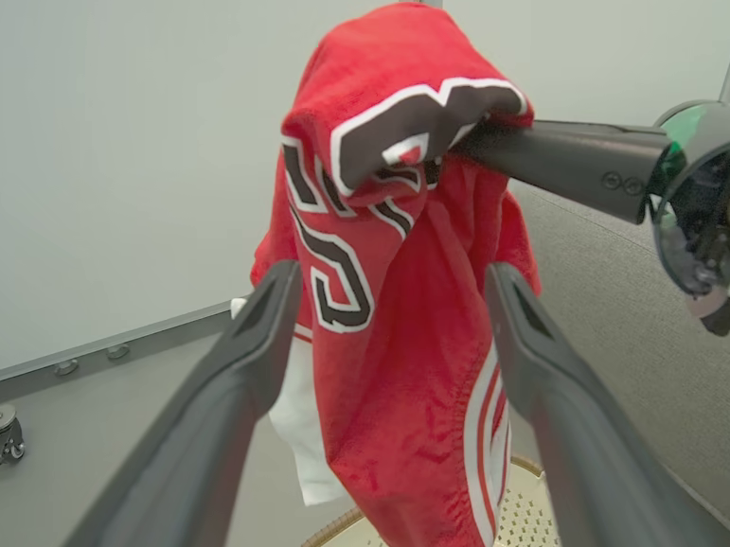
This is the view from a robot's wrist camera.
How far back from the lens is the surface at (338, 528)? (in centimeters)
That's 44.8 centimeters.
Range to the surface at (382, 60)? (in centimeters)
About 11.9 centimeters.
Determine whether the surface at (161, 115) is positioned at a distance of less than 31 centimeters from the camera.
no
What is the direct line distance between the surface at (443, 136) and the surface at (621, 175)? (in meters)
They're about 0.056 meters apart.
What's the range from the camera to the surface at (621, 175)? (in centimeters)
Estimated at 12.9 centimeters.
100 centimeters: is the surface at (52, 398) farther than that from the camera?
no
